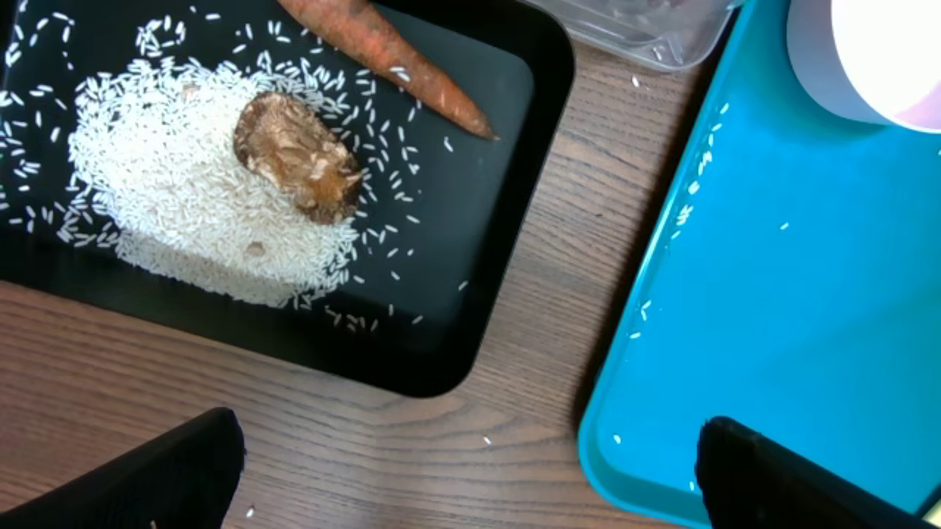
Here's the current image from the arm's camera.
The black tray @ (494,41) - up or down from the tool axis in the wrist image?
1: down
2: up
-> 2: up
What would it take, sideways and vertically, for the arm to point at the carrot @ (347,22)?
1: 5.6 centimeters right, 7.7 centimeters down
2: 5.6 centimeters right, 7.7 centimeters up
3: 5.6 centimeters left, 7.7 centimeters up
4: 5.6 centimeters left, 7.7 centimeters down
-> 3: 5.6 centimeters left, 7.7 centimeters up
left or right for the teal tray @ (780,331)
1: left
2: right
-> 2: right
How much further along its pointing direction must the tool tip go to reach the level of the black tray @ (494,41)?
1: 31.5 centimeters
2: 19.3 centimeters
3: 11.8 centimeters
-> 2: 19.3 centimeters
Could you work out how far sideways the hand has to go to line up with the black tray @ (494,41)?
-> 1.2 centimeters right
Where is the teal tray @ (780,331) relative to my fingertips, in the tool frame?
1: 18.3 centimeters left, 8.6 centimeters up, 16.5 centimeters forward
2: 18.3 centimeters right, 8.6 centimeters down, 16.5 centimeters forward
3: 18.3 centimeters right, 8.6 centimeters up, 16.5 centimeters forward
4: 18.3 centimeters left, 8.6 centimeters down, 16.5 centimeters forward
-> 2: 18.3 centimeters right, 8.6 centimeters down, 16.5 centimeters forward
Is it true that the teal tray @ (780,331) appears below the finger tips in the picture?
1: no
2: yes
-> 1: no
